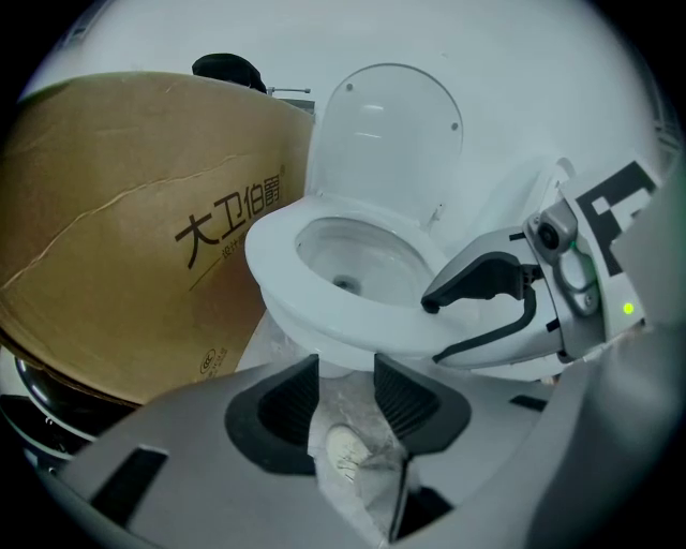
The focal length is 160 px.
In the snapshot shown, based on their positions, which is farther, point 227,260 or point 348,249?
point 348,249

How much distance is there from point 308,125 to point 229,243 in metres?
0.486

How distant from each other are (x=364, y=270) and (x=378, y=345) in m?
0.414

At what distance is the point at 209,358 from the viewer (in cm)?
28.9

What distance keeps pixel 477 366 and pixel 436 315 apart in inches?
2.42

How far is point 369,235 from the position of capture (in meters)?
0.439

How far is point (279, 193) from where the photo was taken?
444 millimetres

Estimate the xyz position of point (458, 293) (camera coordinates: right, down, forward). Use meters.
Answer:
(0.111, 0.018, 0.137)

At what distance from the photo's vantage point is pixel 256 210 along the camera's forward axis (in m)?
0.362

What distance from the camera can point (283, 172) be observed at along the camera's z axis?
0.424m

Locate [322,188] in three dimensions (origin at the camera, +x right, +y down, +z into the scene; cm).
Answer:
(-6.0, -24.7, 42.6)

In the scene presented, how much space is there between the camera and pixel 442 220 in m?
0.665

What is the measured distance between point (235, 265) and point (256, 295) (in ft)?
0.559

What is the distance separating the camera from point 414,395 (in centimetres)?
5.9

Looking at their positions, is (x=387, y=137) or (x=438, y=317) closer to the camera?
(x=438, y=317)

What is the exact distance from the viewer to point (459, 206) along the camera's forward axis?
0.606m

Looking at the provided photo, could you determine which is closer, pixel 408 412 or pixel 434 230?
pixel 408 412

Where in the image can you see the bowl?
[354,323]
